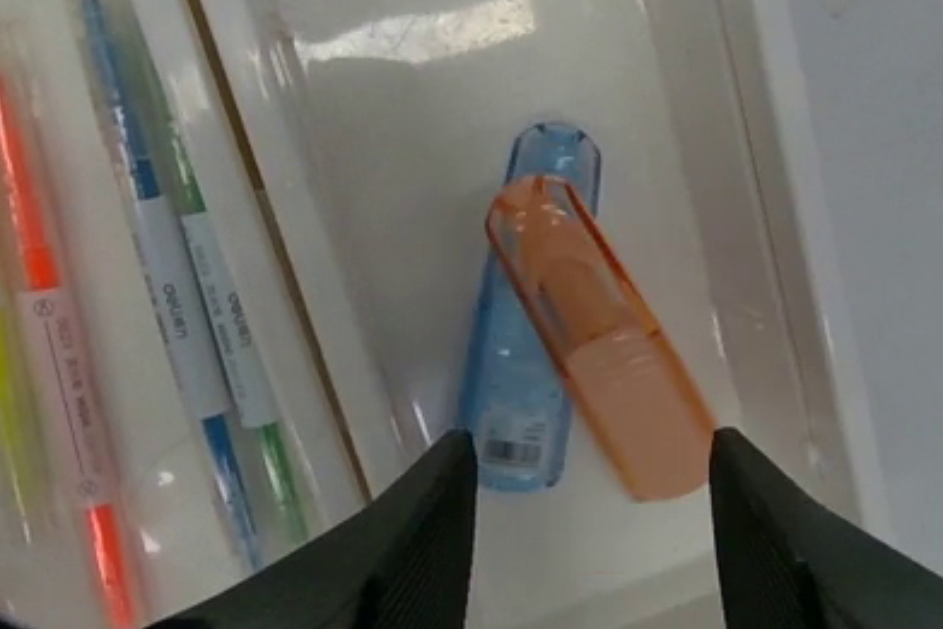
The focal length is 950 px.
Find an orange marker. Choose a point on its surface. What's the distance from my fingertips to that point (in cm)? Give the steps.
Where the fingertips would meet: pixel (593, 430), depth ≈ 14.9 cm
Orange marker: pixel (56, 348), depth ≈ 20.2 cm
Forward = object depth - fingertip depth = 20.2 - 14.9 = 5.3 cm
Right of the fingertips ≈ -11.6 cm
Down from the fingertips ≈ -1.1 cm
Straight-line distance = sqrt(forward^2 + right^2 + down^2) = sqrt(5.3^2 + (-11.6)^2 + (-1.1)^2) = 12.8 cm
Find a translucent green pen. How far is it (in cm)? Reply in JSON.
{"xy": [254, 420], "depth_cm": 21.1}
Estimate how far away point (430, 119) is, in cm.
21.3
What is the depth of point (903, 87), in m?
0.247
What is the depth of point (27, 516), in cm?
20.9
